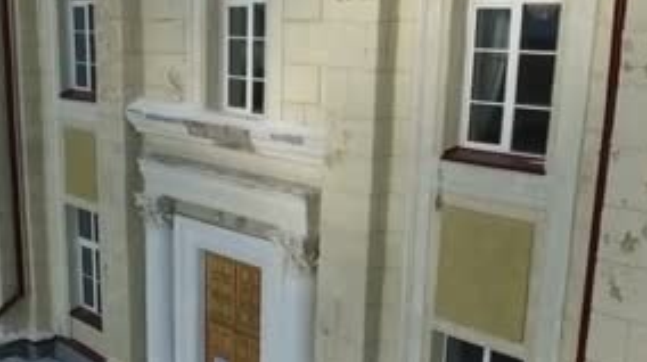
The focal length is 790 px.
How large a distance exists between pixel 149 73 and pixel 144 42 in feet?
1.31

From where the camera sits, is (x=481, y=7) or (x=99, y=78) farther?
(x=99, y=78)

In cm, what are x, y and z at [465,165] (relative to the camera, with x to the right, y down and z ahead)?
(117, -13, 701)

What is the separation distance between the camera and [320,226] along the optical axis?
8022mm

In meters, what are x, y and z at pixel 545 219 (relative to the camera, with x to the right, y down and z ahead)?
(1.73, 0.32, 6.67)

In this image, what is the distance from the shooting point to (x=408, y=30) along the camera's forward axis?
7234 mm

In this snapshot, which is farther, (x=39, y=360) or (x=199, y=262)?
(x=39, y=360)

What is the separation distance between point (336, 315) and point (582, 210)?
8.39 feet

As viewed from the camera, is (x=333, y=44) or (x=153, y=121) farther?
(x=153, y=121)

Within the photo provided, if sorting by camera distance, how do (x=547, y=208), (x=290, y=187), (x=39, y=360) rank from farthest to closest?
(x=39, y=360), (x=290, y=187), (x=547, y=208)

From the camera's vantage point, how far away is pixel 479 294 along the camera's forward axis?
280 inches

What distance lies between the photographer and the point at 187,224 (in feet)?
31.3

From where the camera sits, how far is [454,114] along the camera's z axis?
7.21m

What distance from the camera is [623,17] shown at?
19.7 feet

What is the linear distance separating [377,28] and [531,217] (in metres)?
2.07

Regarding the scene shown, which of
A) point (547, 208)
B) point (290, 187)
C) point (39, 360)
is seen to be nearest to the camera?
point (547, 208)

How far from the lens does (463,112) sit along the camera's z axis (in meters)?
7.22

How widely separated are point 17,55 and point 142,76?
9.35ft

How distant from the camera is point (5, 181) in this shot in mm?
11828

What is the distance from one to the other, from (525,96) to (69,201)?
23.5 feet

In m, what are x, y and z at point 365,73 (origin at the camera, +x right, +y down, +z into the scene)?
(0.35, -0.94, 7.25)

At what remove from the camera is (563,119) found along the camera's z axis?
6452 mm

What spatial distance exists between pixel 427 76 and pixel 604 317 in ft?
7.93
